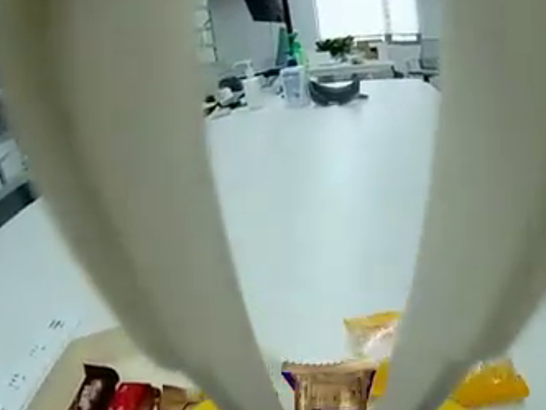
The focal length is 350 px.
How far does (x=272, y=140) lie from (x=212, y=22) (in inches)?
159.82

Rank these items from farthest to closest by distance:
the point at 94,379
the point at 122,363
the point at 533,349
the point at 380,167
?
the point at 380,167 → the point at 122,363 → the point at 94,379 → the point at 533,349

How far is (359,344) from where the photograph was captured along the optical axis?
0.675 feet

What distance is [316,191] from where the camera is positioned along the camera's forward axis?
1.550ft

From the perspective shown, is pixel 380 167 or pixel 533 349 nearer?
pixel 533 349

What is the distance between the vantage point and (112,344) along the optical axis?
0.781ft

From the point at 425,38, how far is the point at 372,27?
75.1cm

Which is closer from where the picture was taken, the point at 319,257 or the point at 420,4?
the point at 319,257

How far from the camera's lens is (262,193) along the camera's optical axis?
50.1 centimetres

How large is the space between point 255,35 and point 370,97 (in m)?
3.448

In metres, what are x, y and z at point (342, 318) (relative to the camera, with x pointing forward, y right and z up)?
(0.252, 0.052, -0.087)

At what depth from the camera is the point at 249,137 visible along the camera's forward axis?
84.2cm

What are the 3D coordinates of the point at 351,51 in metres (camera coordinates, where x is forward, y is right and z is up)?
(3.282, 0.748, 1.593)

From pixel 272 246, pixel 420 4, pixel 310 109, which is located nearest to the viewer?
pixel 272 246

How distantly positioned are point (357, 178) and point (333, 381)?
1.318ft

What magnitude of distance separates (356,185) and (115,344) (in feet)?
1.185

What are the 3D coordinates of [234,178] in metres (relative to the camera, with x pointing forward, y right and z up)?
(0.583, -0.065, 0.044)

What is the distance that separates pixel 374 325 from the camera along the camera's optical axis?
217mm

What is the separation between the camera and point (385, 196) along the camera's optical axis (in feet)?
1.388

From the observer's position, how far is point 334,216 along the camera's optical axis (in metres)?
0.399

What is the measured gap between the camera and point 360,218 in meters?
0.385

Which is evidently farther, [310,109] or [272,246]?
[310,109]

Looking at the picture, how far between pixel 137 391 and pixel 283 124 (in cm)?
80.0
